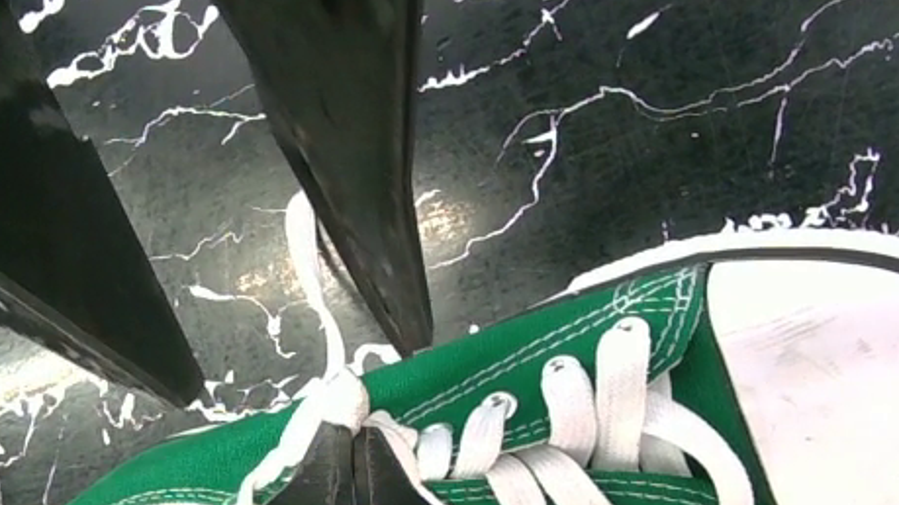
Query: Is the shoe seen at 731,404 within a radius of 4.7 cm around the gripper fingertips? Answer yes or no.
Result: No.
